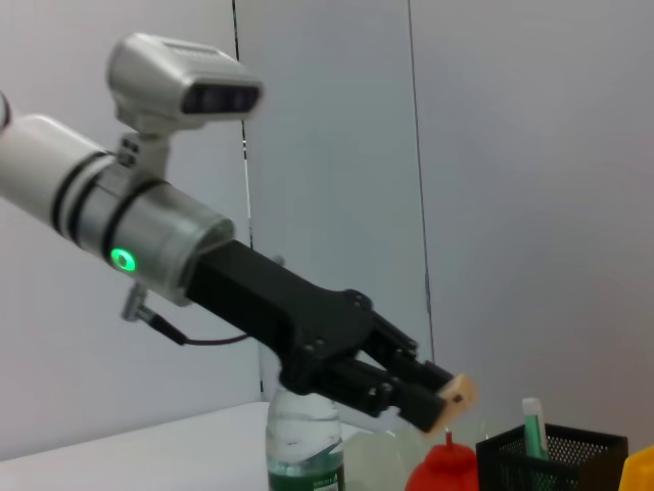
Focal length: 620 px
Find the distance between the green-capped glue stick at pixel x=534, y=425 and the point at x=153, y=246. Give it in millimeters. Just the number. Answer: 295
Compared with the point at x=608, y=331, is the green-capped glue stick at pixel x=534, y=425 farther from the camera? Answer: no
From the camera's point of view, is the point at x=318, y=419 or the point at x=1, y=344 farther away? Answer: point at x=1, y=344
Estimate the distance from the camera to the point at x=49, y=306. Give it in millimeters. Just the number. Answer: 877
